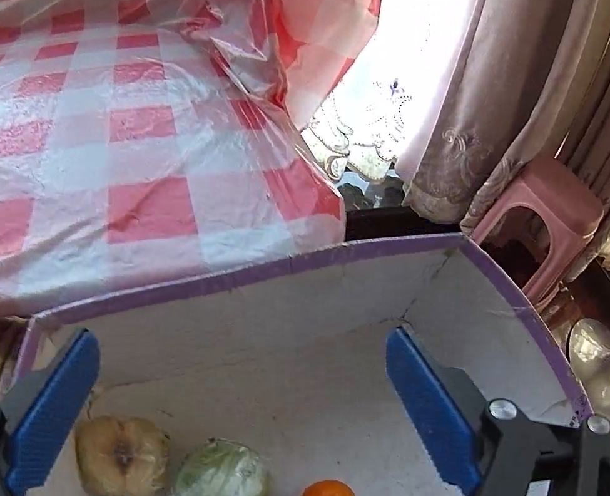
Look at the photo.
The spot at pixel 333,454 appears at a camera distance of ten inches.
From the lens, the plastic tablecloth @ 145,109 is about twelve inches away.
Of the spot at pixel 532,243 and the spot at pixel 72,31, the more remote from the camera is the spot at pixel 532,243.
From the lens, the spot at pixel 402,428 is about eleven inches away.
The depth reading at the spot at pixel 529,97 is thirty-two inches.
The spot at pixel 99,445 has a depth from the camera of eight inches.
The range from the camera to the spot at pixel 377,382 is twelve inches.
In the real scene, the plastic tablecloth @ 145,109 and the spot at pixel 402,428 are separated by fourteen inches, point to point.
